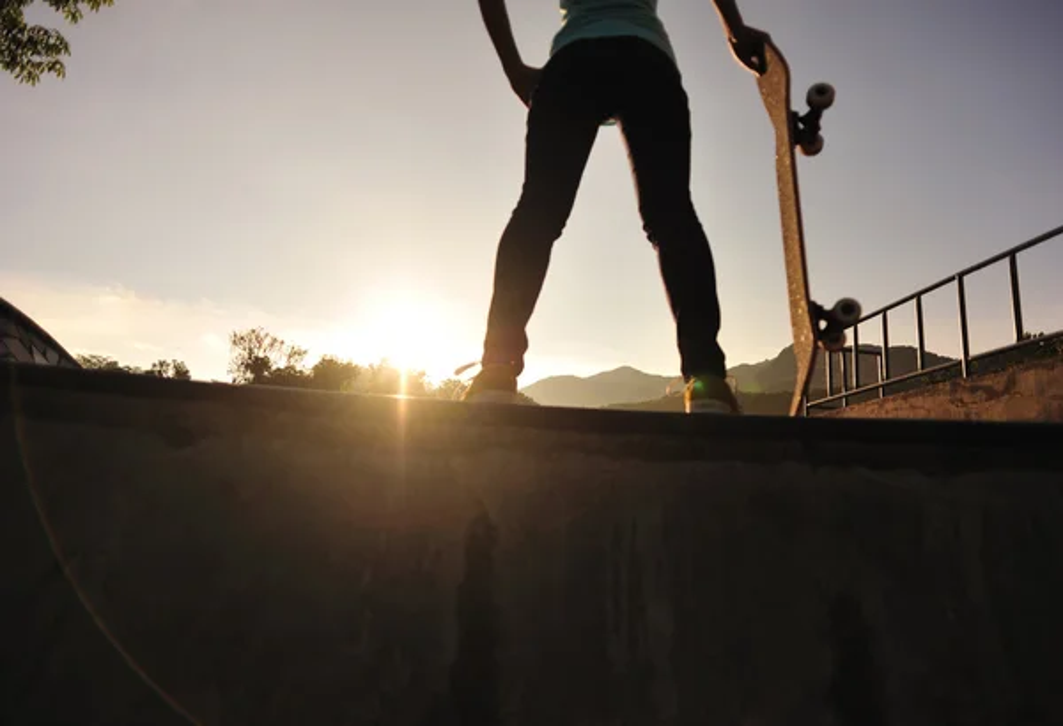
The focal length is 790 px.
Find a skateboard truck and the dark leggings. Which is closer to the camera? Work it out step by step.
Skateboard truck: pixel (812, 119), depth ≈ 182.5 cm
Dark leggings: pixel (656, 183), depth ≈ 155.6 cm
Comparison: 155.6 < 182.5
Closer to the camera: dark leggings
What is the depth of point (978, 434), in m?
1.033
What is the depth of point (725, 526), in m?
0.982
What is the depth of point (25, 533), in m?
0.886
